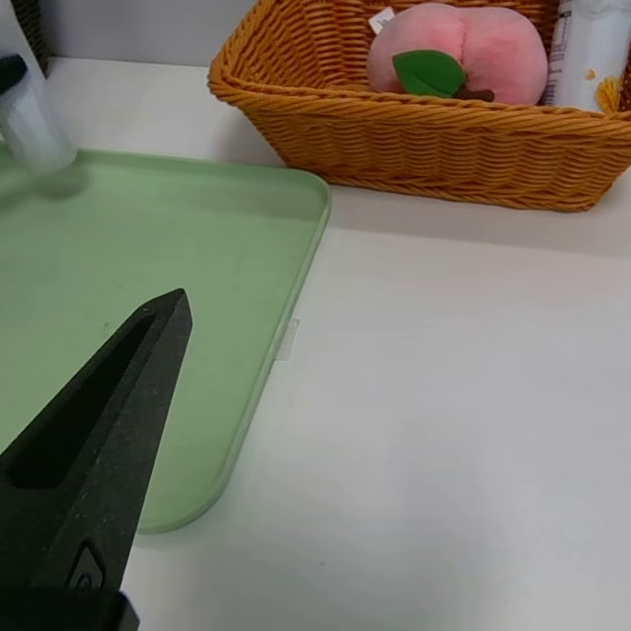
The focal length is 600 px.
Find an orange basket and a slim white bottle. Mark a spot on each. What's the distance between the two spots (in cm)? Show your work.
Orange basket: at (519, 157), depth ≈ 36.3 cm
Slim white bottle: at (589, 47), depth ≈ 37.9 cm
Offset across the image ≈ 9.0 cm
Depth offset = 37.9 - 36.3 = 1.6 cm
Straight-line distance = √(offset across the image² + depth offset²) = √(9.0² + 1.6²) = 9.1 cm
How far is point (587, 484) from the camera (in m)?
0.28
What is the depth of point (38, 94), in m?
0.35
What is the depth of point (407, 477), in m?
0.28
